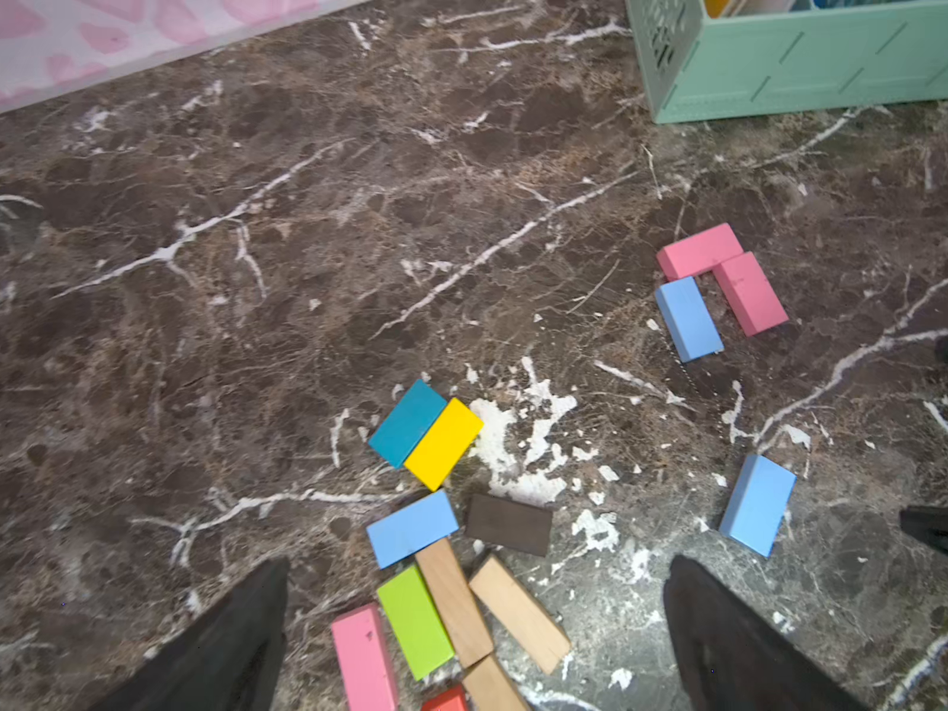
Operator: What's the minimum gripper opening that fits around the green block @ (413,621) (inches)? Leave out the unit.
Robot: 1.2
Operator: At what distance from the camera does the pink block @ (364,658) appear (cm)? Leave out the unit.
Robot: 26.6
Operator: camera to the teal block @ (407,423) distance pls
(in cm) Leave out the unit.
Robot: 30.2
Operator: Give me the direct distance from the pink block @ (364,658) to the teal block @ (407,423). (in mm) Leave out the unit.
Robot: 147
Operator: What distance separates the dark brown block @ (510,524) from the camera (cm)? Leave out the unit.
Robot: 28.4
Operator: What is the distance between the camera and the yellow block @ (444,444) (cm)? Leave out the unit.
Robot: 29.8
